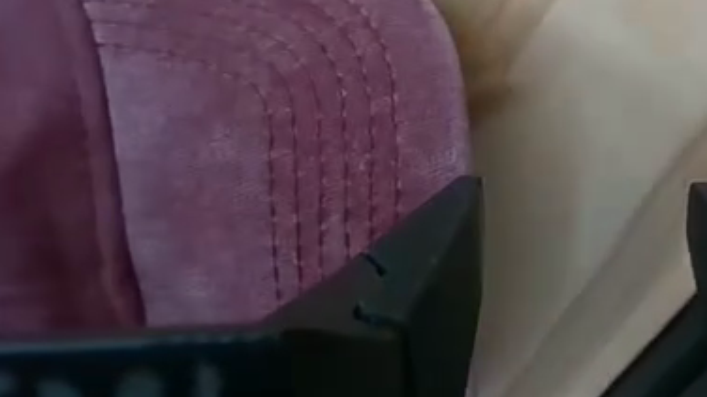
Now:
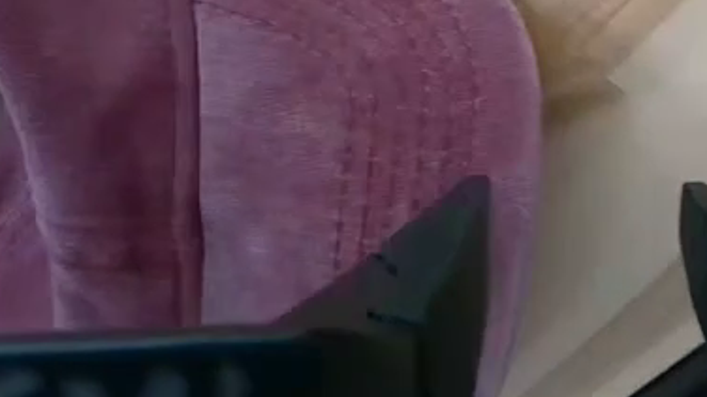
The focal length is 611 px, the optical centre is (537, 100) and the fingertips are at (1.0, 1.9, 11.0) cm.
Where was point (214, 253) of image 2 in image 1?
[154, 303]
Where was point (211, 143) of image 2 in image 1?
[132, 187]
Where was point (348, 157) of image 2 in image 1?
[273, 176]
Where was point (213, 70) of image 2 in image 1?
[124, 111]
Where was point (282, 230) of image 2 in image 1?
[218, 266]
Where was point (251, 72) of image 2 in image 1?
[162, 106]
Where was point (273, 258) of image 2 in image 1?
[214, 299]
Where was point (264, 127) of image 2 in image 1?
[183, 160]
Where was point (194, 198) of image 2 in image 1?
[122, 247]
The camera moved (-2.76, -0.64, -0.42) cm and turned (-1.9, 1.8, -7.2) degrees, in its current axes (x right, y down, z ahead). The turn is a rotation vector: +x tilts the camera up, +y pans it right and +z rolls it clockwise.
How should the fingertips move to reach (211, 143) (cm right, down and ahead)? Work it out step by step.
Same point in image 1: (132, 187)
Lens distortion: small
Without the rotation = (132, 187) rotated by (1.9, -1.8, 7.2) degrees = (98, 115)
Disparity in x = 98 − 211 = -113 px
Pixels from centre = 98 − 537 = -439 px
Depth = (focal length × move right − pixels from centre × move ahead) ÷ disparity = (611 × (-2.76) − (-439) × (-0.42)) ÷ (-113) = (-1686.36 − 184.38) ÷ (-113) = -1870.74 ÷ (-113) = 16.6 cm
Right of the camera = (x − centre x) × depth ÷ focal length = (211 − 537) × 16.6 ÷ 611 = -8.9 cm
Down from the camera = (y − centre y) × depth ÷ focal length = (143 − 100) × 16.6 ÷ 611 = 1.2 cm
Offset = (right, down, depth) − fingertips = (-8.9, 1.2, 16.6) − (1.0, 1.9, 11.0) = (-9.9, -0.7, 5.6) cm
Would the fingertips close on that exact spot? no
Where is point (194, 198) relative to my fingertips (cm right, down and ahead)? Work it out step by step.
Same point in image 1: (122, 247)
Lens distortion: small
Without the rotation = (122, 247) rotated by (1.9, -1.8, 7.2) degrees = (82, 174)
Disparity in x = 82 − 194 = -112 px
Pixels from centre = 82 − 537 = -455 px
Depth = (focal length × move right − pixels from centre × move ahead) ÷ disparity = (611 × (-2.76) − (-455) × (-0.42)) ÷ (-112) = (-1686.36 − 191.1) ÷ (-112) = -1877.46 ÷ (-112) = 16.8 cm
Right of the camera = (x − centre x) × depth ÷ focal length = (194 − 537) × 16.8 ÷ 611 = -9.4 cm
Down from the camera = (y − centre y) × depth ÷ focal length = (198 − 100) × 16.8 ÷ 611 = 2.7 cm
Offset = (right, down, depth) − fingertips = (-9.4, 2.7, 16.8) − (1.0, 1.9, 11.0) = (-10.4, 0.8, 5.8) cm
Would the fingertips close on that exact spot? no
